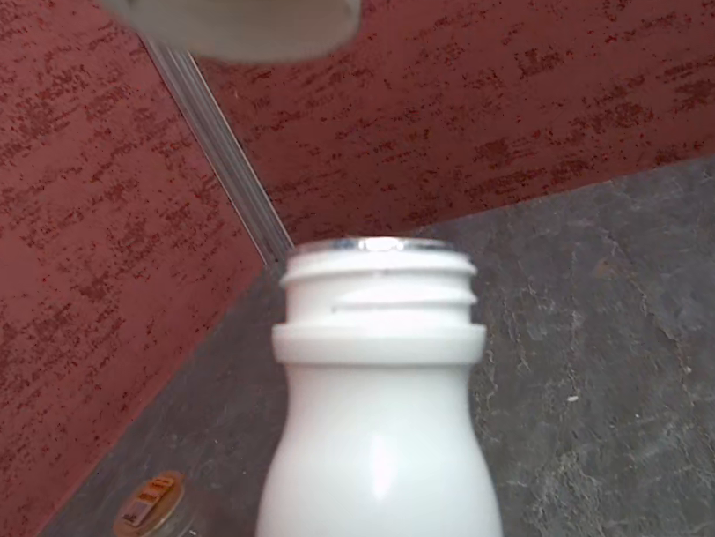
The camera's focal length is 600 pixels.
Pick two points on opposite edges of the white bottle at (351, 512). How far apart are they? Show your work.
Physical span ~ 3.0 cm
Opposite edges: (260, 512), (498, 512)
Apparent span = 498 - 260 = 238 px
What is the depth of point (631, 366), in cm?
35.7
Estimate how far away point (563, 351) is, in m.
0.395
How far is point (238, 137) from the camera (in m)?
0.782
